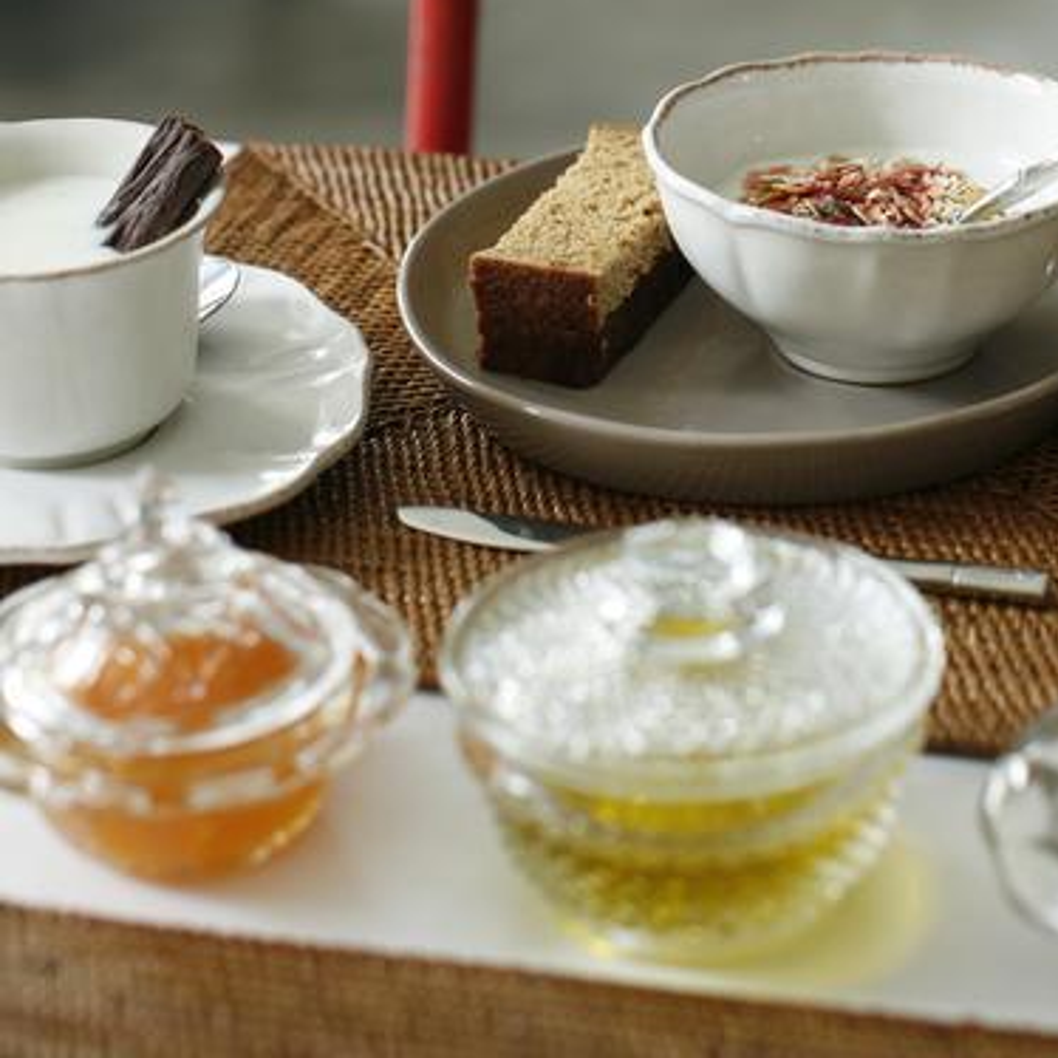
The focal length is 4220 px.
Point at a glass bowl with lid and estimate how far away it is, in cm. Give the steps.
Pixel: (691, 728)
Opposite edges: (459, 739), (929, 705)
Size in the image = √((929 − 459)² + (739 − 705)²) = 471 px
Real size ≈ 12.5 cm
Distance = focal length × real size ÷ size in the image = 4220 × 12.5 ÷ 471 = 112.0 cm
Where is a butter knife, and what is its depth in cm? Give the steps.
Pixel: (555, 536)
Opposite edges: (397, 513), (1048, 586)
Size in the image = √((1048 − 397)² + (586 − 513)²) = 655 px
Real size ≈ 20.0 cm
Distance = focal length × real size ÷ size in the image = 4220 × 20.0 ÷ 655 = 128.9 cm
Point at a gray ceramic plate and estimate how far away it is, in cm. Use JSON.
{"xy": [756, 397], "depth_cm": 139.1}
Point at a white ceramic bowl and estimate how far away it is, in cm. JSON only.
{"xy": [872, 270], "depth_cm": 134.7}
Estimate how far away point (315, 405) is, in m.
1.37
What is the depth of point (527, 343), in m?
1.39
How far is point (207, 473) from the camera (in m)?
1.33
